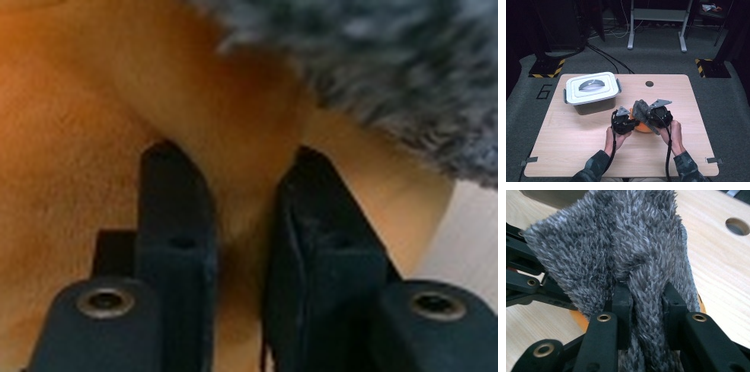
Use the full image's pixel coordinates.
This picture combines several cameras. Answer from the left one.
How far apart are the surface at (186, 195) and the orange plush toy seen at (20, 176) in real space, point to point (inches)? 1.2
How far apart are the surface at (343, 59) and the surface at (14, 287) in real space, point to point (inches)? 2.7
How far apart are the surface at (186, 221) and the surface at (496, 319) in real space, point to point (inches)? 1.4
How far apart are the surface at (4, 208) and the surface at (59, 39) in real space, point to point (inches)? 1.1
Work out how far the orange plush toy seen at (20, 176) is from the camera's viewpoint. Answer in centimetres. 10.5
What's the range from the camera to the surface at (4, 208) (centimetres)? 10.7
